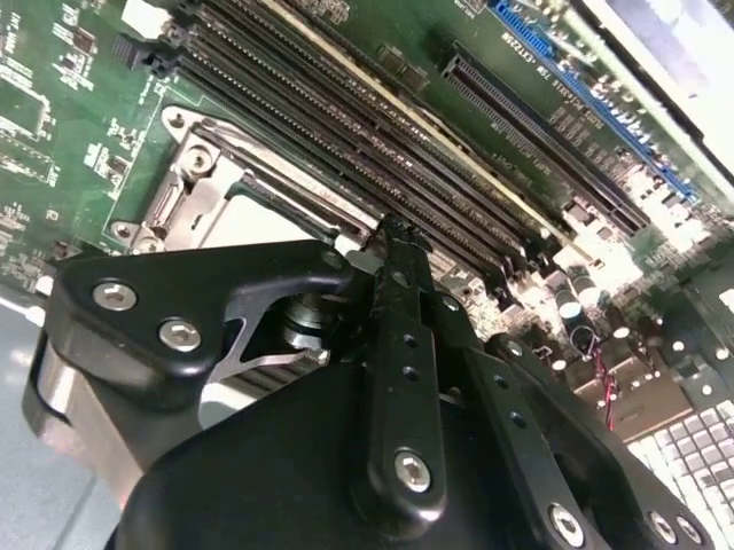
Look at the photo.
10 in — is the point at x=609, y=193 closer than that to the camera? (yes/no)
yes

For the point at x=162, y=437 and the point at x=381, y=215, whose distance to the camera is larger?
point at x=381, y=215

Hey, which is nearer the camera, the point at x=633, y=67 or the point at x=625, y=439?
point at x=633, y=67

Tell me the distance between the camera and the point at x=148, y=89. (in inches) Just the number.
5.7

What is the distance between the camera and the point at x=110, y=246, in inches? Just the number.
7.3

